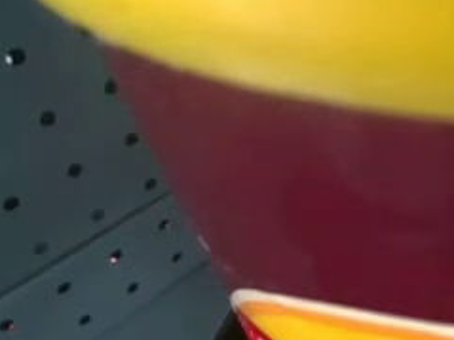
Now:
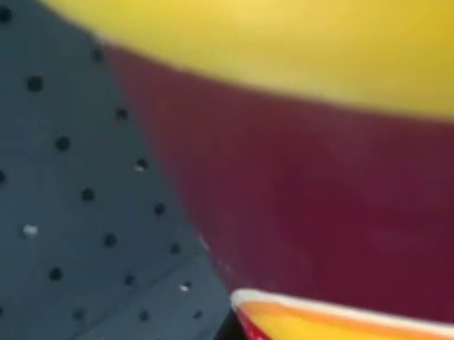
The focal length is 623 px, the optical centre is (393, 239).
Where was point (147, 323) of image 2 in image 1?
[119, 263]
